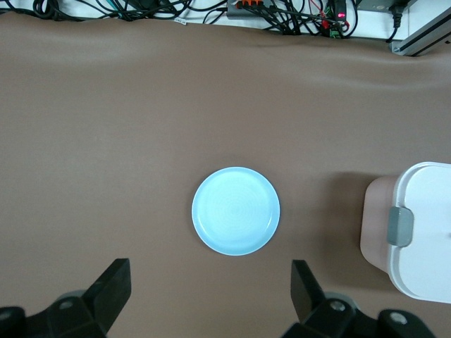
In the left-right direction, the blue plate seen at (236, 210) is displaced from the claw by 2.8 centimetres to the right.
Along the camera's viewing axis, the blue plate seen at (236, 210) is 58.7 centimetres out.
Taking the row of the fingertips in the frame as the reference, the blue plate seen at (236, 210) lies above it.
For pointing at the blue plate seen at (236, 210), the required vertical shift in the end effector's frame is down.
